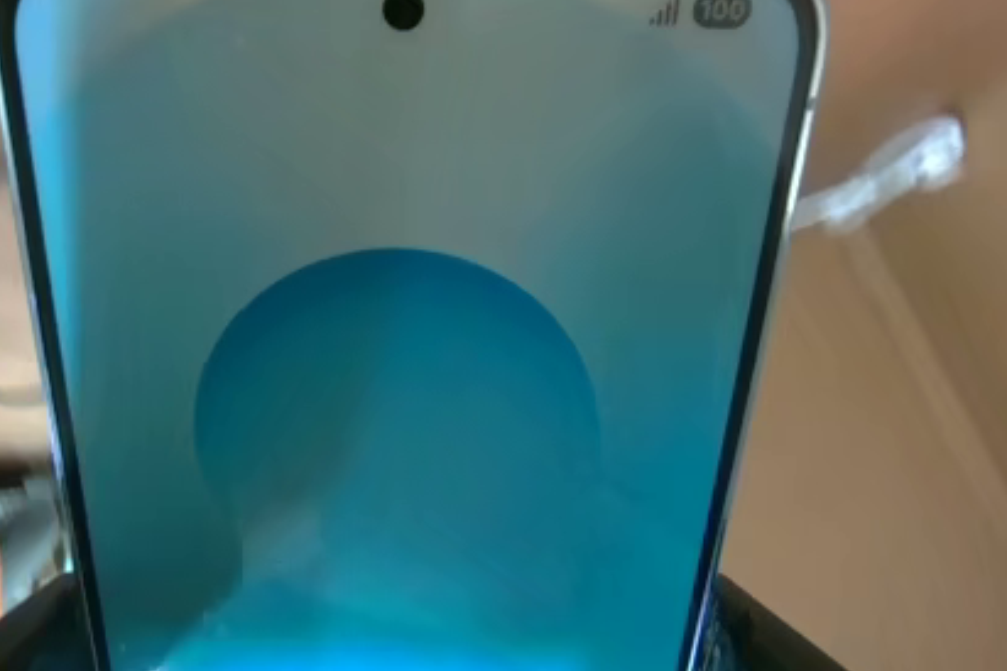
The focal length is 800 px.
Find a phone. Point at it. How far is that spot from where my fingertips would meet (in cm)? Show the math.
Where the fingertips would meet: pixel (392, 616), depth: about 9.5 cm
Phone: pixel (407, 157), depth: about 7.0 cm
Forward = object depth - fingertip depth = 7.0 - 9.5 = -2.5 cm
Right of the fingertips: about 0.2 cm
Down from the fingertips: about -4.9 cm
Distance = sqrt(forward^2 + right^2 + down^2) = sqrt((-2.5)^2 + 0.2^2 + (-4.9)^2) = 5.5 cm
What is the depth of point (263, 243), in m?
0.073
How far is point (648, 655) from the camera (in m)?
0.089
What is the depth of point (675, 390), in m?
0.077
